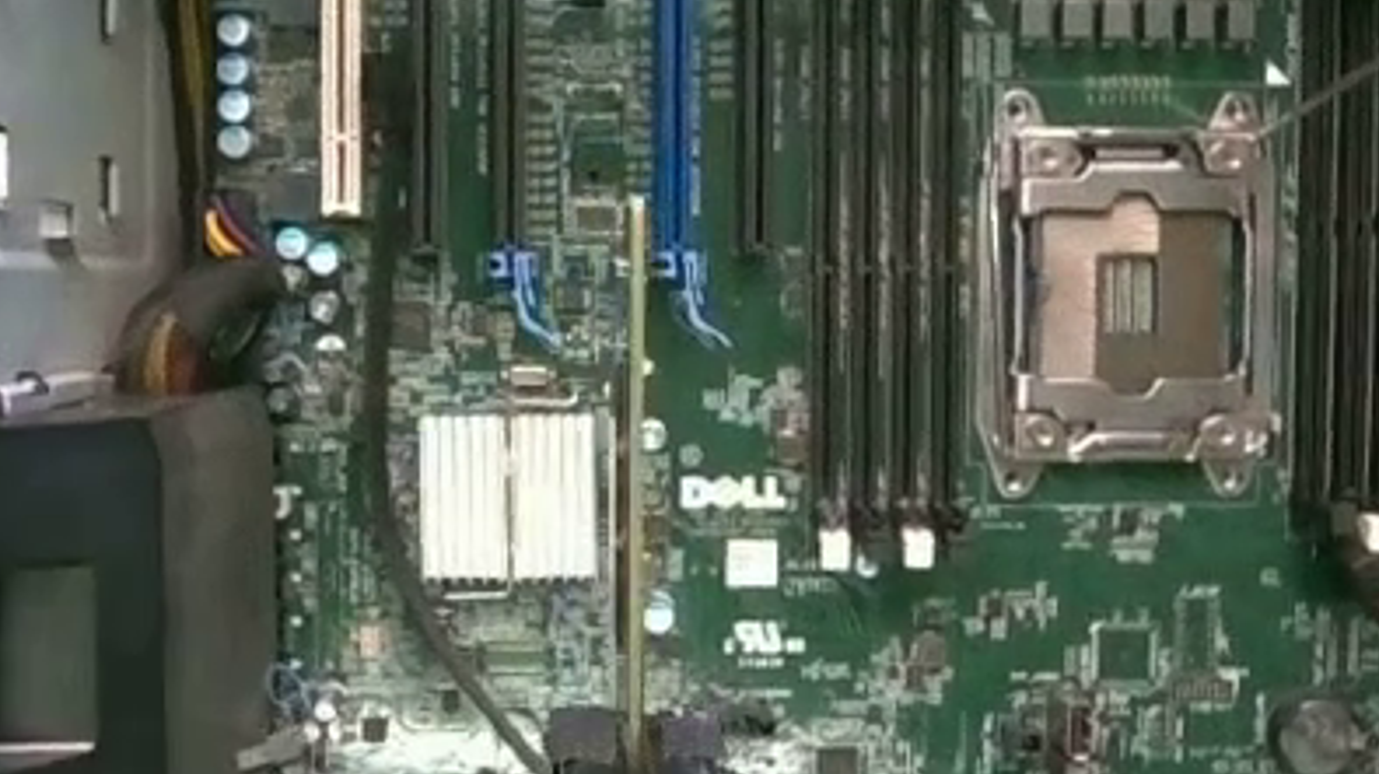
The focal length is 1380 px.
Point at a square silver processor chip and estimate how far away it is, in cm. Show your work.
Pixel: (1125, 232)
Endpoints: (1127, 131), (1127, 460)
Apparent size = 460 − 131 = 329 px
Actual size ≈ 8.3 cm
Distance from the camera = focal length × actual size ÷ apparent size = 1380 × 8.3 ÷ 329 = 34.8 cm
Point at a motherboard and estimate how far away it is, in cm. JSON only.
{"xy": [929, 22], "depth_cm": 34.6}
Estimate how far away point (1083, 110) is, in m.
0.349
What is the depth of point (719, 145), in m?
0.348
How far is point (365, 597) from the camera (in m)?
0.353
